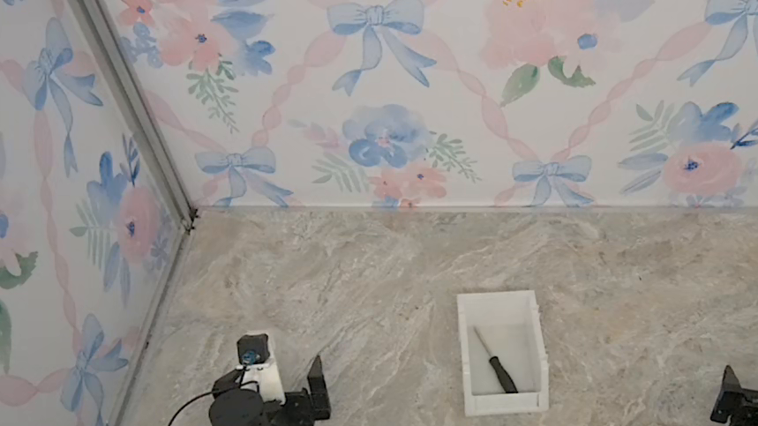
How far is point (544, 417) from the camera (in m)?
0.97
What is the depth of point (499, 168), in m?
1.19
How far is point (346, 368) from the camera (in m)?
1.02
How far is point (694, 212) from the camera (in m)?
1.23
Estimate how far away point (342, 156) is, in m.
1.17
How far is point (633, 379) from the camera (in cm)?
100.7
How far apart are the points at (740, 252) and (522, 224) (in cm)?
38.8
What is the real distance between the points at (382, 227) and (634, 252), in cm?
45.6
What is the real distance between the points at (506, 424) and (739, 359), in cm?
38.4
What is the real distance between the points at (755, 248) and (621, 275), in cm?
25.3
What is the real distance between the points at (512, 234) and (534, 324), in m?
0.26
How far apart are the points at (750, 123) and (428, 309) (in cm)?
62.9
